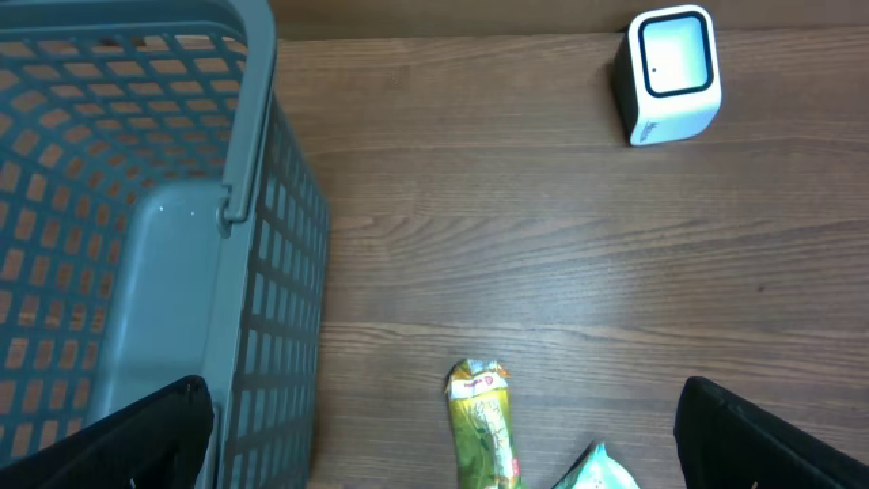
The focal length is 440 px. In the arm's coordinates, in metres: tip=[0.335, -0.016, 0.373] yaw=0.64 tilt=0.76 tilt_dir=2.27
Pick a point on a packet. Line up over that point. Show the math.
Packet: pixel (478, 398)
Going straight down, the gripper lands at: (453, 387)
Offset right in the image ~ 0.024 m
Offset up in the image ~ -0.009 m
Image right, in the arm's axes = (cos(yaw), sin(yaw)) = (cos(0.64), sin(0.64)) = (0.802, 0.597)
Image up, in the arm's axes = (-sin(yaw), cos(yaw)) = (-0.597, 0.802)
Move = offset right * image right + offset up * image up = 0.024 * (0.802, 0.597) + (-0.009) * (-0.597, 0.802) = (0.025, 0.007) m
New position = tip + move = (0.335, -0.016) + (0.025, 0.007) = (0.360, -0.009) m
Length of the move = sqrt(0.025**2 + 0.007**2) = 0.026 m
Already lined up (within 0.02 m)? 0.026 >= 0.02, so no
